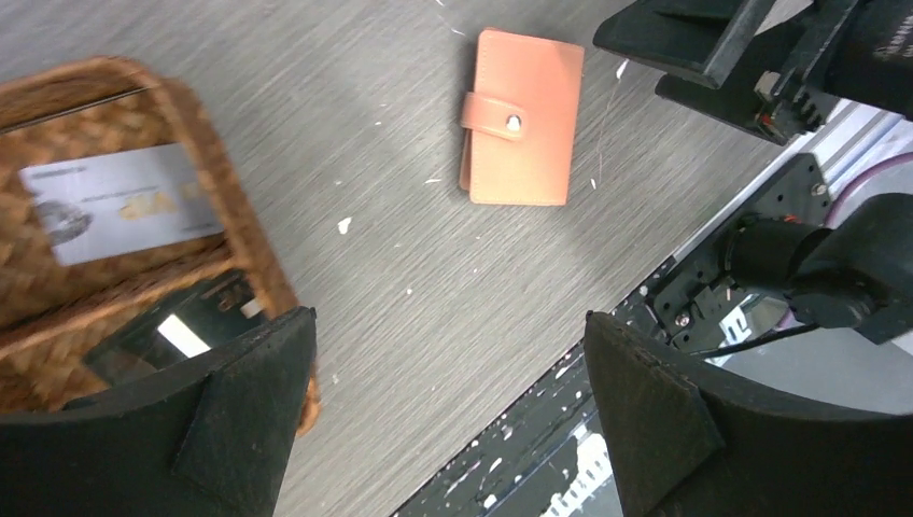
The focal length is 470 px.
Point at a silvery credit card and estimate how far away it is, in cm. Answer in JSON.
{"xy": [118, 205], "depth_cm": 25.5}
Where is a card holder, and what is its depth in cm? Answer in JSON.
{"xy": [521, 117], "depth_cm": 29.3}
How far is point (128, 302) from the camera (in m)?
0.20
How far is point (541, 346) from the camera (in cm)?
36.5
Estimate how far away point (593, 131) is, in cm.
34.0
